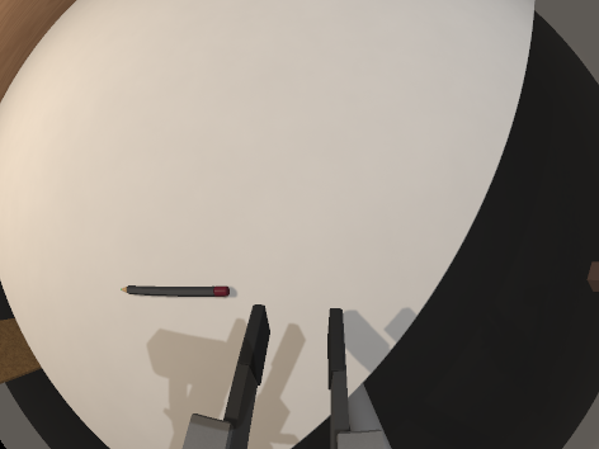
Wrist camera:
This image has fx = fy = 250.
hand-frame displacement to point (382, 56) ... 0.07 m to the right, 0.16 m up and 0.18 m forward.
end effector centering move for point (166, 76) ... 0.16 m to the left and 0.15 m up.
the pencil separation from fingertips ... 0.11 m.
